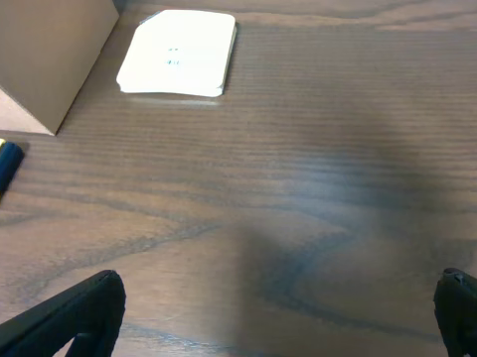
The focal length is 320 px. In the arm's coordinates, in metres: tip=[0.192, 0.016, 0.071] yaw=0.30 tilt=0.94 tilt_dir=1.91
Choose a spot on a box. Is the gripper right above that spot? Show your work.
Box: pixel (33, 40)
Spot straight below the gripper: (283, 322)
Error right in the image ≈ -0.152 m
Error up in the image ≈ 0.152 m
Image right, in the arm's axes = (cos(yaw), sin(yaw)) = (cos(0.30), sin(0.30)) = (0.955, 0.296)
Image up, in the arm's axes = (-sin(yaw), cos(yaw)) = (-0.296, 0.955)
Move = error right × image right + error up × image up = -0.152 × (0.955, 0.296) + 0.152 × (-0.296, 0.955) = (-0.190, 0.100) m
Goal = tip + move = (0.192, 0.016) + (-0.190, 0.100) = (0.002, 0.116) m
Distance to move = √((-0.190)² + 0.100²) = 0.215 m
Lined up (within 0.02 m)? 0.215 ≥ 0.02, so no
